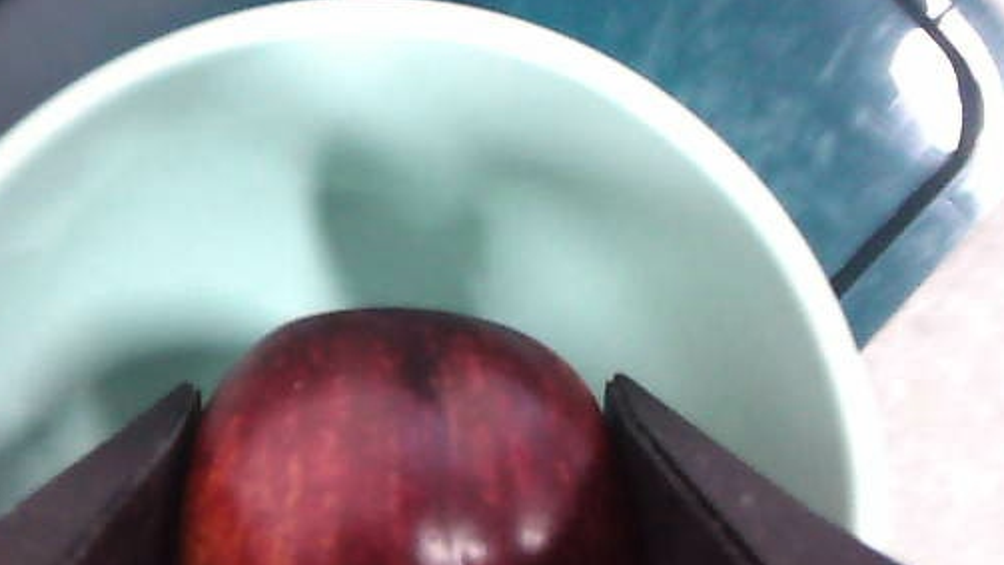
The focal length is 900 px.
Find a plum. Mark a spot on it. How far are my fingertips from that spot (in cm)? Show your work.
Where the fingertips would meet: at (415, 406), depth ≈ 12.3 cm
Plum: at (406, 486), depth ≈ 8.9 cm
Forward = object depth - fingertip depth = 8.9 - 12.3 = -3.4 cm
Right of the fingertips ≈ -0.1 cm
Down from the fingertips ≈ 0.0 cm
Total distance = sqrt(forward^2 + right^2 + down^2) = sqrt((-3.4)^2 + (-0.1)^2 + 0.0^2) = 3.4 cm
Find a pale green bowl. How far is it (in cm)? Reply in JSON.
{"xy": [52, 248], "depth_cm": 12.6}
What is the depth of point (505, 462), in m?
0.093
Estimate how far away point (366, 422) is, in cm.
9.4
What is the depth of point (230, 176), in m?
0.143
